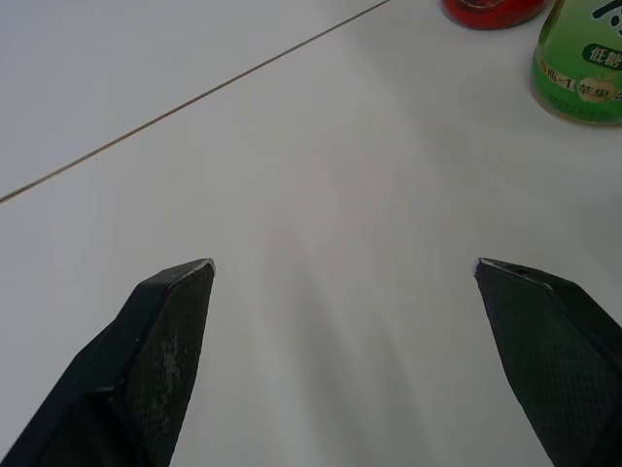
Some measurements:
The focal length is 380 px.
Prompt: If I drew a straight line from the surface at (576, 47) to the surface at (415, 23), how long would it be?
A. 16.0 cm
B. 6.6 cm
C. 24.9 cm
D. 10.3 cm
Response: D

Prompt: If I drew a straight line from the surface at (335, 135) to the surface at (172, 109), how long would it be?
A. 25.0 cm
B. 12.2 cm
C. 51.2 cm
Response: B

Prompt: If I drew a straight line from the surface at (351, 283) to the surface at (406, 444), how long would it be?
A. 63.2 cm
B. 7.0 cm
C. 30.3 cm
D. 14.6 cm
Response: B

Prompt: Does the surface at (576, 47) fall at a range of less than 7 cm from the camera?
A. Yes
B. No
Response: B

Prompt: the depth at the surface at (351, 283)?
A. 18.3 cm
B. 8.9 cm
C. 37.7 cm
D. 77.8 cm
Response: A

